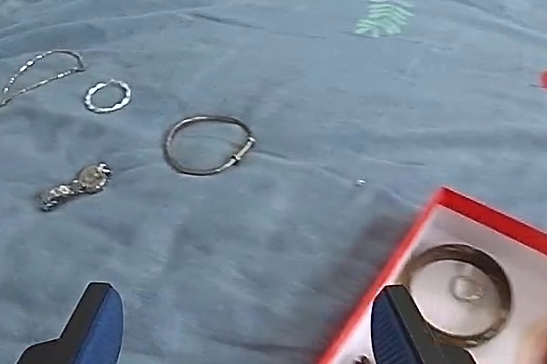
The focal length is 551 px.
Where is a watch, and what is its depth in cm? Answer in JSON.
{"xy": [77, 186], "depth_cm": 40.0}
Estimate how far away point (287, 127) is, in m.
0.437
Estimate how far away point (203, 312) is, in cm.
32.0
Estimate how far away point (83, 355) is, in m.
0.091
